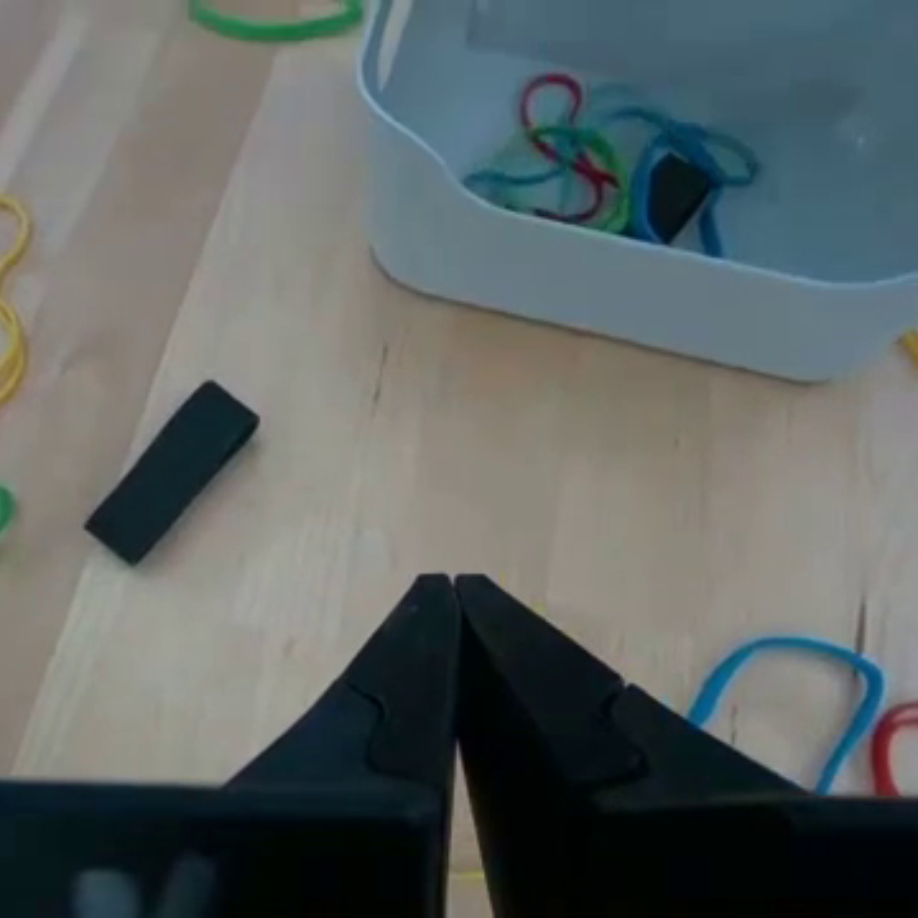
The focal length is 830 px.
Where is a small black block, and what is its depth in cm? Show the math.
Pixel: (172, 470)
Edge pixels: (106, 545), (237, 398)
Size in pixels = √((237 − 106)² + (545 − 398)²) = 197 px
True size ≈ 6.0 cm
Distance from the camera = focal length × true size ÷ size in pixels = 830 × 6.0 ÷ 197 = 25.3 cm
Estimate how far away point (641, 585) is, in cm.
25.4
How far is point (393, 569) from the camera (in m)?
0.254
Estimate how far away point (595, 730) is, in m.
0.065
